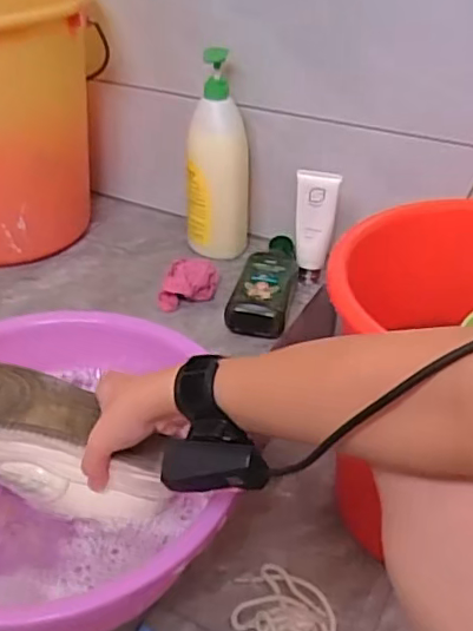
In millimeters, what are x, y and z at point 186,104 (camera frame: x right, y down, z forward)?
(-77, -322, 1039)

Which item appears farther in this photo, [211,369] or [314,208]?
[314,208]

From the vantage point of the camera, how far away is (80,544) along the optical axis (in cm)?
53.8

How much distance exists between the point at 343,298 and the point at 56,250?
574mm

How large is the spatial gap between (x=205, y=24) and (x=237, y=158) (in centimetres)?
18.7

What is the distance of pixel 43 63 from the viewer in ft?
2.901

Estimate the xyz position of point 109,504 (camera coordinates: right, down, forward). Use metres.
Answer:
(-0.109, 0.161, 0.554)

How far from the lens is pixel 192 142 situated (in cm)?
95.1

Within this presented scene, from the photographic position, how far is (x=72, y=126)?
98.9 cm

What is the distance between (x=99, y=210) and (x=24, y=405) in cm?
64.7

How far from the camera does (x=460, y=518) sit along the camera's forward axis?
14.03 inches

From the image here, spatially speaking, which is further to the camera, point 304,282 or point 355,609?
point 304,282

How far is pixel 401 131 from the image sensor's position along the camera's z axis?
897 mm

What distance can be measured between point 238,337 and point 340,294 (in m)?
0.240

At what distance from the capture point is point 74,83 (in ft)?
3.063

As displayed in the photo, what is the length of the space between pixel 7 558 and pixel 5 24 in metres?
0.638

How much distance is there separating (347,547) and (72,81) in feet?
2.366

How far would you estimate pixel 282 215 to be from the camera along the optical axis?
1061mm

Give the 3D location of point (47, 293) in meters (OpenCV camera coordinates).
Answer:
(-0.273, -0.032, 0.953)

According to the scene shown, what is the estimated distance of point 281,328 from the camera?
862mm

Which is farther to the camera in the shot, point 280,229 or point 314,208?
point 280,229

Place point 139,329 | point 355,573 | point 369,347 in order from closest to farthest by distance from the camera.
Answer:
point 369,347
point 139,329
point 355,573

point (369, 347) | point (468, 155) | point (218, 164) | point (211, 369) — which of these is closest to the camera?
point (369, 347)
